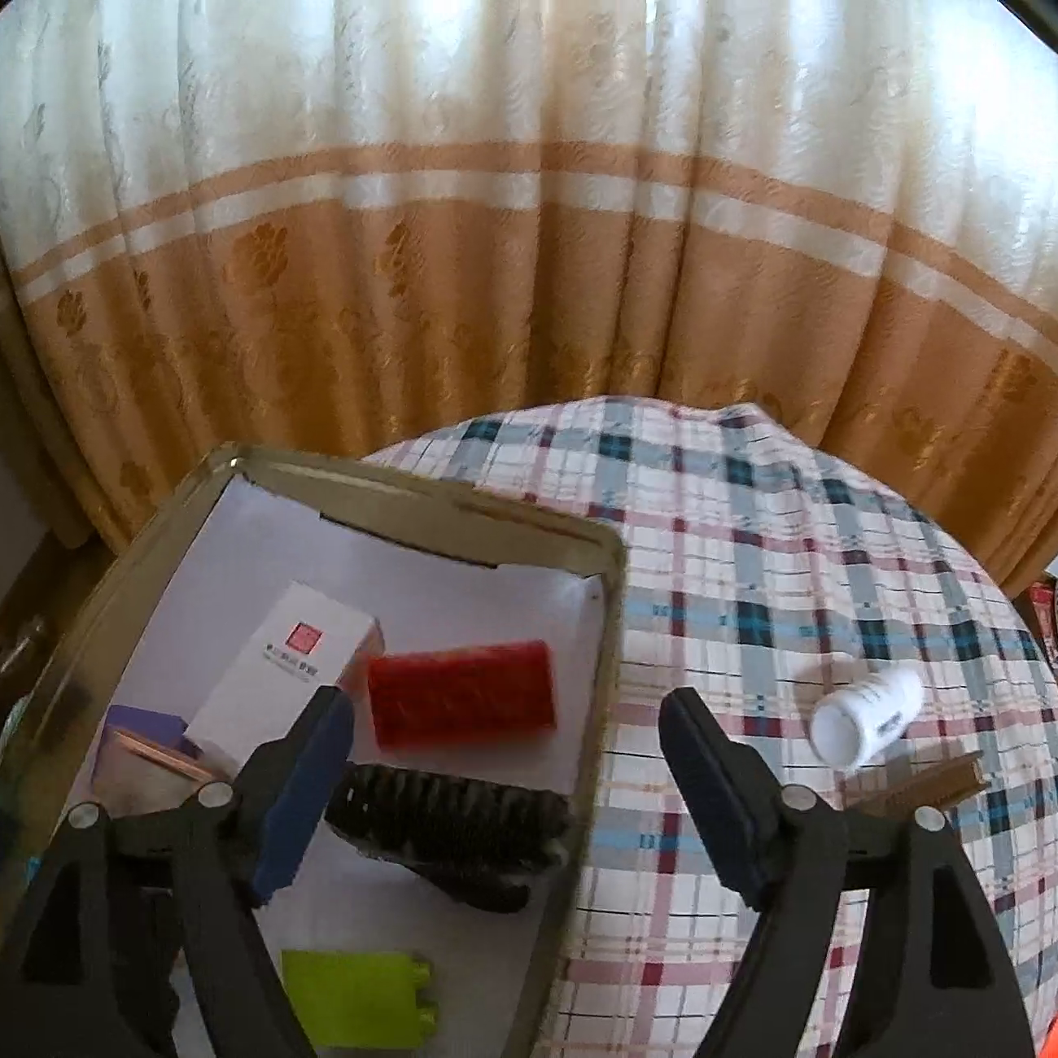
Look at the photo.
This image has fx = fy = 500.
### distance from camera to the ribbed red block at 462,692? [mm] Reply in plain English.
The ribbed red block at 462,692 lies at roughly 162 millimeters from the camera.

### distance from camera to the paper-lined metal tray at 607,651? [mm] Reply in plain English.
The paper-lined metal tray at 607,651 lies at roughly 167 millimeters from the camera.

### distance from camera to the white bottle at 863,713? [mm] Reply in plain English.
The white bottle at 863,713 lies at roughly 154 millimeters from the camera.

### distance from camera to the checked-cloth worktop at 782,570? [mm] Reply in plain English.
The checked-cloth worktop at 782,570 lies at roughly 241 millimeters from the camera.

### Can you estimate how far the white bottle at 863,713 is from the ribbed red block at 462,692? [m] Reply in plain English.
The actual distance between the ribbed red block at 462,692 and the white bottle at 863,713 is close to 0.158 meters.

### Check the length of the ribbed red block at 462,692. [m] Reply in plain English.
The estimated length of the ribbed red block at 462,692 is 0.063 meters.

